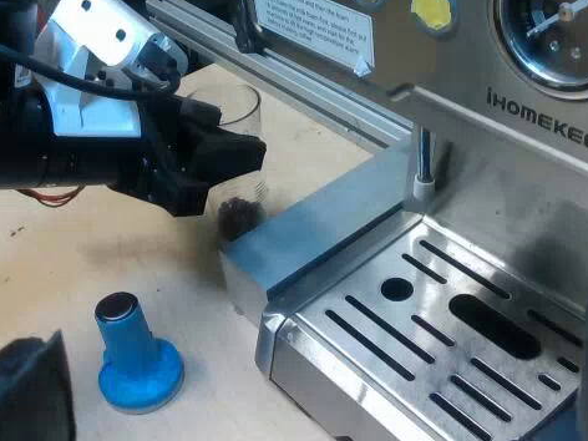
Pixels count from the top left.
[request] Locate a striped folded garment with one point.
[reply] not in this picture
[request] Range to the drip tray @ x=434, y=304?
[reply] 43.3 cm
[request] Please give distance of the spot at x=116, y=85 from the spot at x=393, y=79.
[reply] 21.4 cm
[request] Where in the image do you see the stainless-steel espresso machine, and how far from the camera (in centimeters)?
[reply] x=521, y=130, 23.3 cm
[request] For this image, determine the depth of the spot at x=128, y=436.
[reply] 45.4 cm
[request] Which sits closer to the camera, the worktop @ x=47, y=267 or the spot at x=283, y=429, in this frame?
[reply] the spot at x=283, y=429
